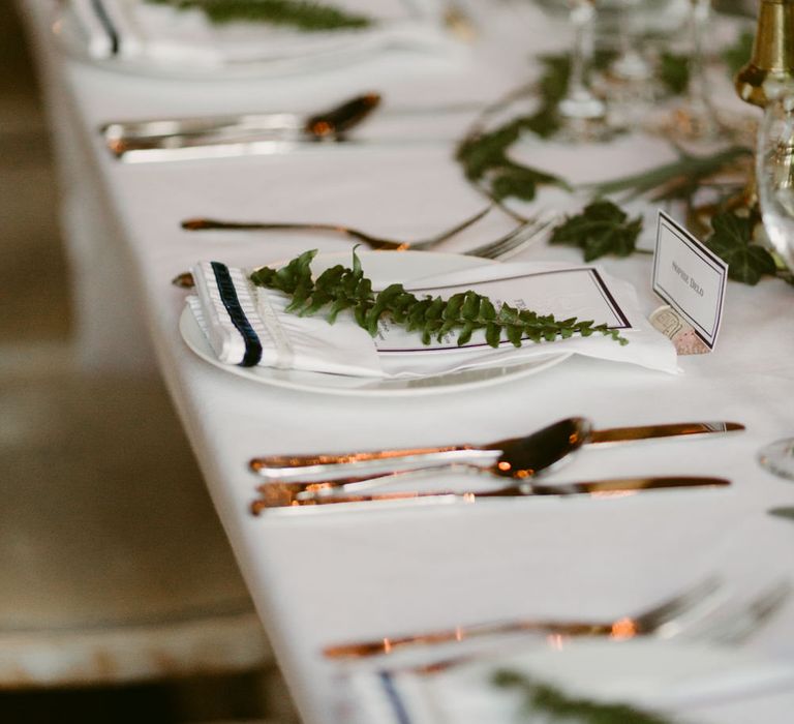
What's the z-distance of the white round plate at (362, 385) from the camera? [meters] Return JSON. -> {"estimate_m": 0.974}
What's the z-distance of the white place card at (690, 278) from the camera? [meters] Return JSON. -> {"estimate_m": 1.047}
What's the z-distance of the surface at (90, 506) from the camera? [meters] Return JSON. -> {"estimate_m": 1.329}
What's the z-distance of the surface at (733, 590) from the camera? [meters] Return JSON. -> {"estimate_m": 0.849}
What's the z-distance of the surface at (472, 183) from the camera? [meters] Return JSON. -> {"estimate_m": 1.302}
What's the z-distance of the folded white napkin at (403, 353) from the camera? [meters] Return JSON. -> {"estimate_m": 0.991}
